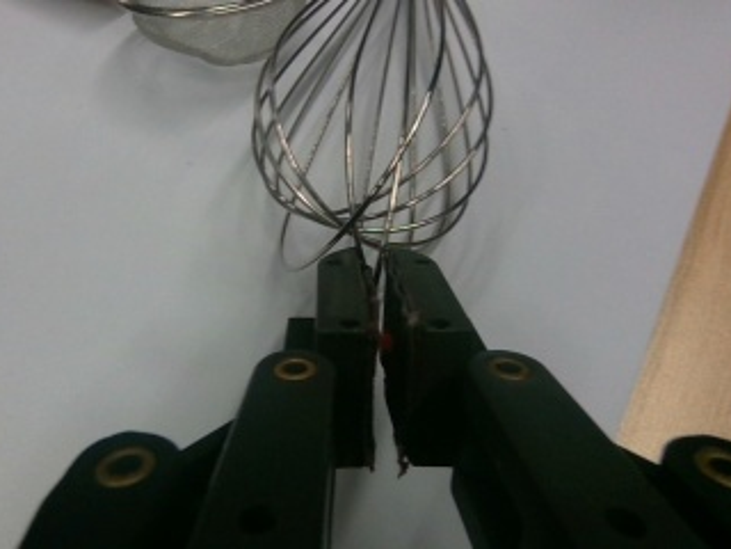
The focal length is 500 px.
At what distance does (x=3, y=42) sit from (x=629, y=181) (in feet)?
0.78

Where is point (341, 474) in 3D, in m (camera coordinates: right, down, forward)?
(-0.006, 0.045, 0.111)

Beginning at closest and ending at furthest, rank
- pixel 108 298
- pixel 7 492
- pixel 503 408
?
pixel 503 408, pixel 7 492, pixel 108 298

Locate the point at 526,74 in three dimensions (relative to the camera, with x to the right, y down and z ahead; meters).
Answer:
(0.055, -0.069, 0.176)

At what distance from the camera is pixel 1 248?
5.53 inches

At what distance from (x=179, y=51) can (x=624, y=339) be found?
0.17 meters

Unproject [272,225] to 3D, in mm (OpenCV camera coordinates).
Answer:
(-27, -14, 144)

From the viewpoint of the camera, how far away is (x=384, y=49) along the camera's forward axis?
7.25 inches

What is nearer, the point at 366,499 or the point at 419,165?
the point at 366,499

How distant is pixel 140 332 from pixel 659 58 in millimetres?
192

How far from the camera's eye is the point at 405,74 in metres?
0.18

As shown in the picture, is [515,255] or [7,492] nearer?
[7,492]

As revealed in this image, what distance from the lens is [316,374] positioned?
73 millimetres

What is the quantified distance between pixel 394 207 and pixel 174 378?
0.08 metres

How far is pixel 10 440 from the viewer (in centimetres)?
11.3

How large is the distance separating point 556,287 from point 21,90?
0.648ft

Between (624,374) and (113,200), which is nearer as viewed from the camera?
(624,374)

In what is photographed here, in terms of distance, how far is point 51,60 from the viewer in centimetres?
18.4

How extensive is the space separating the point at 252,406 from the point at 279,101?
13.2cm

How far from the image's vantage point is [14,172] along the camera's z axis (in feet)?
0.51

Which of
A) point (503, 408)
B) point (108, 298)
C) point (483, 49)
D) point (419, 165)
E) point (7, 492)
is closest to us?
point (503, 408)

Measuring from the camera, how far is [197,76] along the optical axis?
0.18m

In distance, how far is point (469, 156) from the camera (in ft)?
0.52
